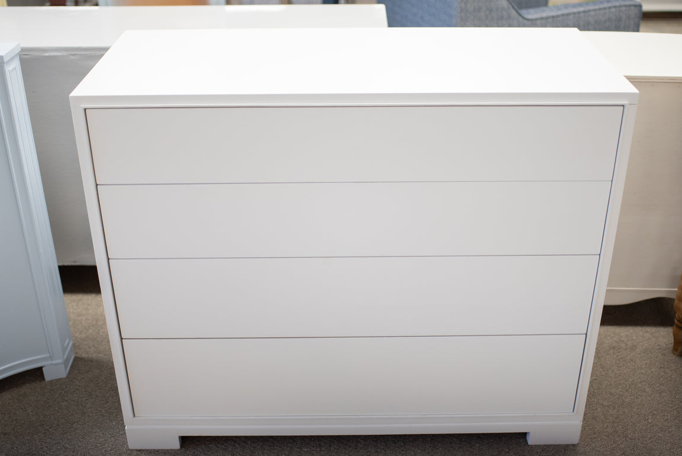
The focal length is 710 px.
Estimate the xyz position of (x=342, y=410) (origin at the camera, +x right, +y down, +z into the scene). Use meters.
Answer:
(0.00, 0.50, 1.97)

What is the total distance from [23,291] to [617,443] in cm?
179

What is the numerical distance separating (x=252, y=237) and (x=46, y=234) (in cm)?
81

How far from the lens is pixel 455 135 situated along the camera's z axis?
1598 millimetres

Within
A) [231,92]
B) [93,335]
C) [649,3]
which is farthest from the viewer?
[649,3]

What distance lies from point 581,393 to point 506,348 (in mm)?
269

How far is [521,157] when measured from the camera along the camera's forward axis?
1621 mm

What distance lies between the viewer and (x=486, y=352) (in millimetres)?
1877

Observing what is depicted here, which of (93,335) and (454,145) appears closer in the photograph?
(454,145)

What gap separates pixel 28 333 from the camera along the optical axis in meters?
2.20

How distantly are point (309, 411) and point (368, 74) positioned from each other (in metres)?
0.93

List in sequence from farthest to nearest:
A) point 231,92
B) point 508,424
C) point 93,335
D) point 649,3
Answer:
point 649,3
point 93,335
point 508,424
point 231,92

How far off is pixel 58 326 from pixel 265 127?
111 centimetres

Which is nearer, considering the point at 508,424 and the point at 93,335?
the point at 508,424

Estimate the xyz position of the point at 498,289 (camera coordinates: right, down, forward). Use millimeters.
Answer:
(394, 153, 1784)

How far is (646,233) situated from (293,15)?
4.92 feet

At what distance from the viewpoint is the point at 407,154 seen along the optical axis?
162 centimetres

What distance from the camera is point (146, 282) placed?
1765 millimetres

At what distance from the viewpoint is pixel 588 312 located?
5.97 feet

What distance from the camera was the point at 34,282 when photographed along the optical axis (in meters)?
2.14

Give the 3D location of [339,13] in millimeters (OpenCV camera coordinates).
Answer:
(-7, -812, 2708)

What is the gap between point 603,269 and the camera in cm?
176

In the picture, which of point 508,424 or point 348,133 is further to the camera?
point 508,424
